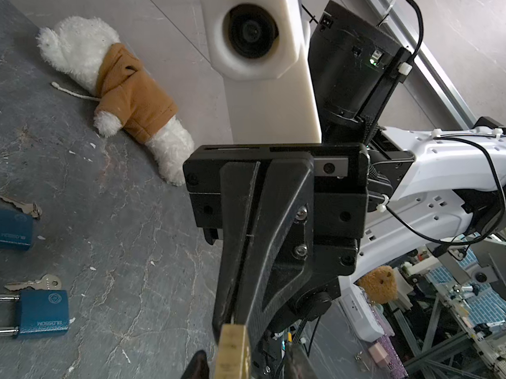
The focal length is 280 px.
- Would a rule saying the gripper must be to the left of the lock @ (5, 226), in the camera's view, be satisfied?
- no
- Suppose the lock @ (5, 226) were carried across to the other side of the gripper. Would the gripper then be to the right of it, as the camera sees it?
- no
